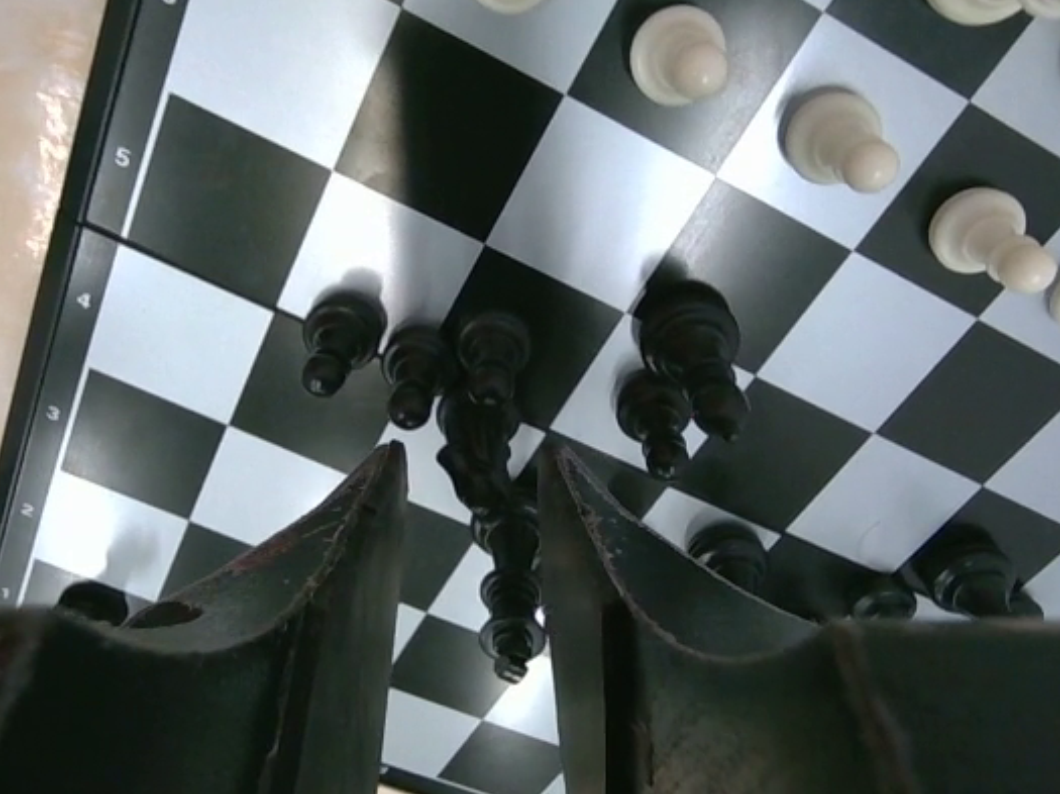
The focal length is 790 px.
If you swept your gaze across the photo from one side edge to the other, which edge, right or left, should you start from to reach the white pawn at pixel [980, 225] as early as possible?
A: right
B: left
=> A
To retreat from the board at pixel [311, 122], should a gripper at the image's centre head left or right in the picture?
A: left
B: right
=> B
